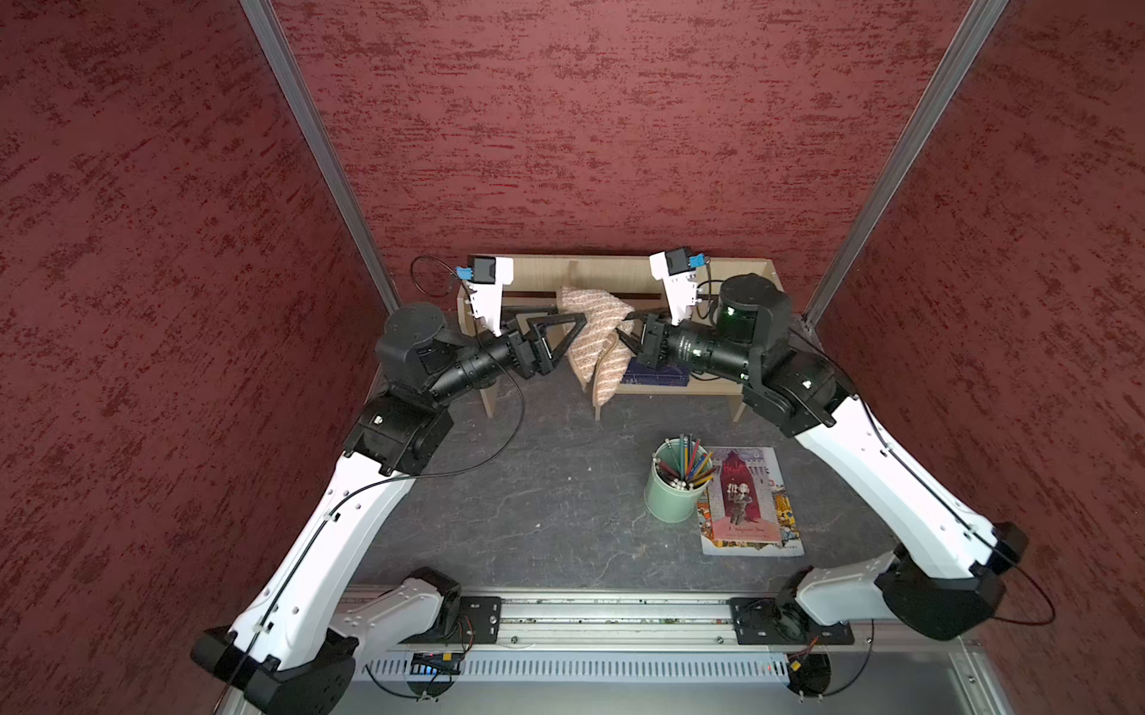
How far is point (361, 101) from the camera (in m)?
0.835
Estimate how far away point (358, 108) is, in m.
0.843
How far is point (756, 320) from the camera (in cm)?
43.9
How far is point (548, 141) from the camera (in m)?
0.886
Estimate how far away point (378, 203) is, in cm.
100.4
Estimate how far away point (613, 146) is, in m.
0.892
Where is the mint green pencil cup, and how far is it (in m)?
(680, 469), 0.829 m
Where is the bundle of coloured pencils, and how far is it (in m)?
(686, 469), 0.825 m
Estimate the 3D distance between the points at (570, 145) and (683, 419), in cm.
65.8
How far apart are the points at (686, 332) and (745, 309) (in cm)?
9.8
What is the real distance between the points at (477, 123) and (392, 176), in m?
0.239
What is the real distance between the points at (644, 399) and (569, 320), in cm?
58.0
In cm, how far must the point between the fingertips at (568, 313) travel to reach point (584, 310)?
2.4
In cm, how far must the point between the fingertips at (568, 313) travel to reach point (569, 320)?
4.9
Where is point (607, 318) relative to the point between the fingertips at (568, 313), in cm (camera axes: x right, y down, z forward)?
5.0, 0.7, -0.8
